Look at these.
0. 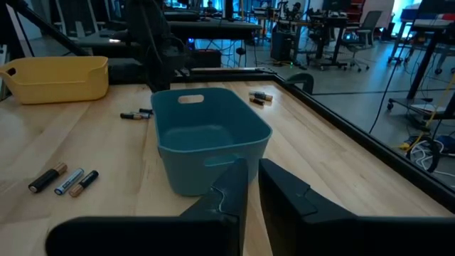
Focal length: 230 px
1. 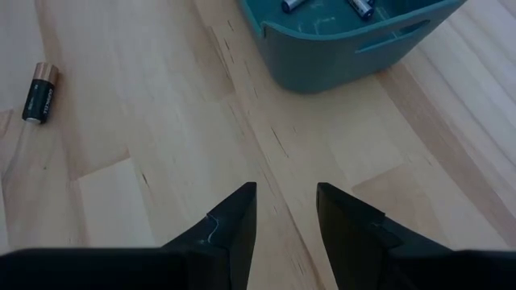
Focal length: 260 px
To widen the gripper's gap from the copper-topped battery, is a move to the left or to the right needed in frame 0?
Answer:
Right.
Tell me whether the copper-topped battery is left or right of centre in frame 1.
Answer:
Left.
